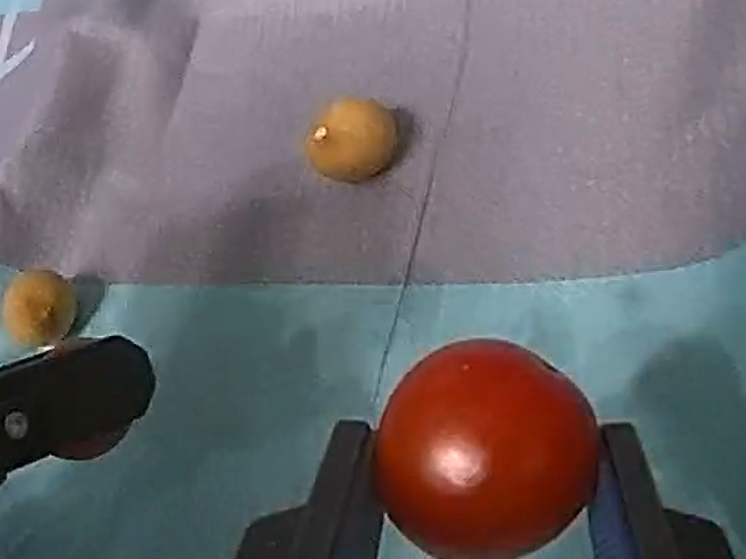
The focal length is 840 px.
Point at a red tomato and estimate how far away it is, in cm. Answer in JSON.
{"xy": [484, 449], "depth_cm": 10.3}
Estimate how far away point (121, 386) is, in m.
0.16
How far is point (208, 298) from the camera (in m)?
0.25
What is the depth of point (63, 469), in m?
0.23
